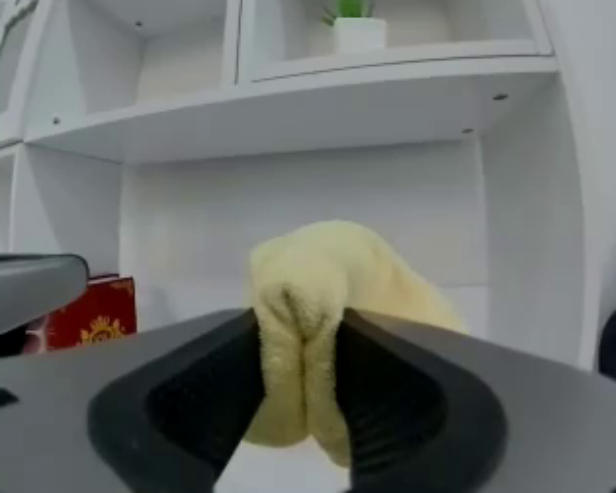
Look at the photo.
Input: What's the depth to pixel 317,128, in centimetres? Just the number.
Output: 34.4
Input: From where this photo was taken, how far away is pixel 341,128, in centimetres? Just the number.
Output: 34.5
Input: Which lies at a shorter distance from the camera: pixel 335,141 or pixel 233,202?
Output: pixel 335,141
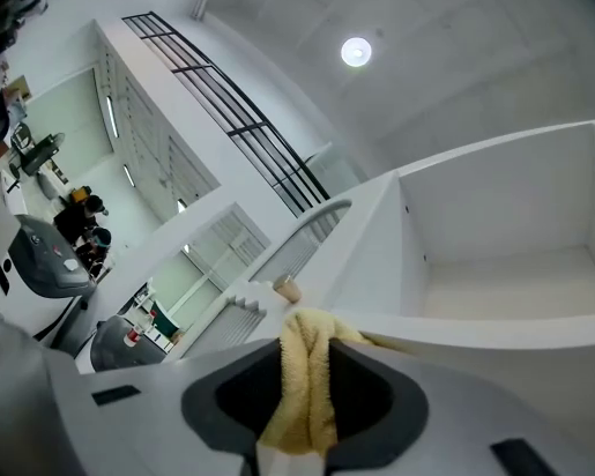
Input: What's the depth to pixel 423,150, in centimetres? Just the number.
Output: 256.7
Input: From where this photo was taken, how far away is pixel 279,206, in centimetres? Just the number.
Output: 192.8
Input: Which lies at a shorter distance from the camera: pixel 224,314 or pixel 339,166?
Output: pixel 224,314
